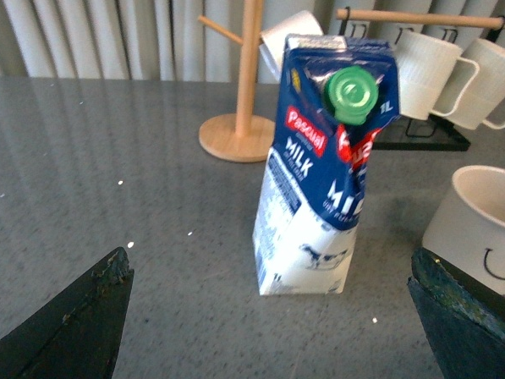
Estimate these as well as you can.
**Pushing it away from the image centre, which direction does the green cap @ (351,91) go: left or right?**
right

**Which way should I slide the picture under the crop box to centre the green cap @ (351,91), left or right?**
left

